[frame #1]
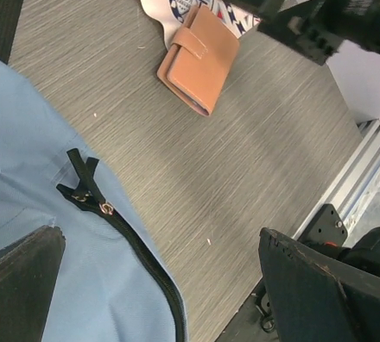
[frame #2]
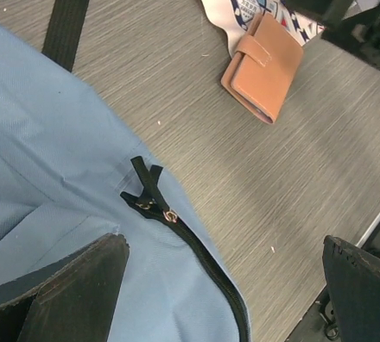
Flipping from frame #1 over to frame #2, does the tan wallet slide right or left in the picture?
right
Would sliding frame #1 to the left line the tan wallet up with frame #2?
no
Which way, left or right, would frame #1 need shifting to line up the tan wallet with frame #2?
right
